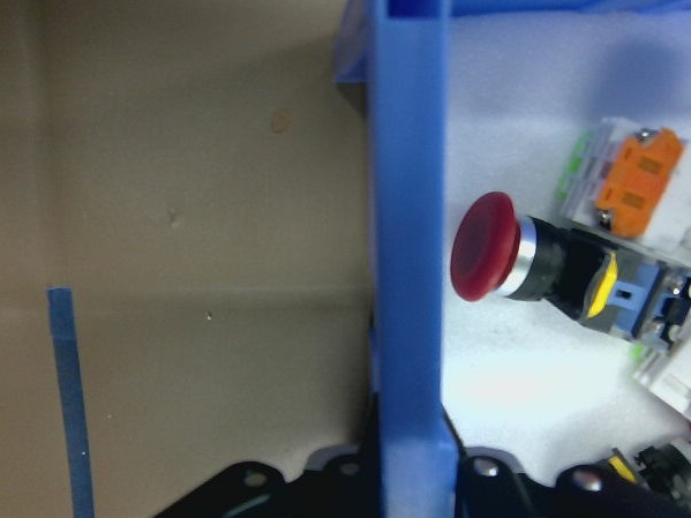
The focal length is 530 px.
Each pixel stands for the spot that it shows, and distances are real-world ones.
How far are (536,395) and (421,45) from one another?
0.199m

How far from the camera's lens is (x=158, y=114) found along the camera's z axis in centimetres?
20.7

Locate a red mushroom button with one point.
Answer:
(485, 247)

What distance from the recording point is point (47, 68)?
0.657ft

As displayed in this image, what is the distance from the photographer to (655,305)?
0.581 feet

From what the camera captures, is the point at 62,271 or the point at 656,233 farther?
the point at 62,271

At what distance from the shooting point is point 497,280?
0.179 metres

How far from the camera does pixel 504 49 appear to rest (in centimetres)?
20.5

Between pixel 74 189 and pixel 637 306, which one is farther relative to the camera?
pixel 74 189

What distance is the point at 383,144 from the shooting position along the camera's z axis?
82 millimetres

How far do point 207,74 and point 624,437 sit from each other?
0.794 ft

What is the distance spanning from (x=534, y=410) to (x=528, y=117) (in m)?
0.129

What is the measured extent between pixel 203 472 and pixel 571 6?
0.813 feet

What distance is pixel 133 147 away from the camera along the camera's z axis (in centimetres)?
20.9

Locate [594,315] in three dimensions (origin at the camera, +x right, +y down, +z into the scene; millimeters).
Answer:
(83, 19, 177)

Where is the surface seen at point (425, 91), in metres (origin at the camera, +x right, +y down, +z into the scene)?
(0.012, -0.025, 0.080)

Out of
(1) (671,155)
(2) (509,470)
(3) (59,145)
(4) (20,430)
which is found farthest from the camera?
(4) (20,430)

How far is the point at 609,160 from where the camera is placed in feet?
0.577
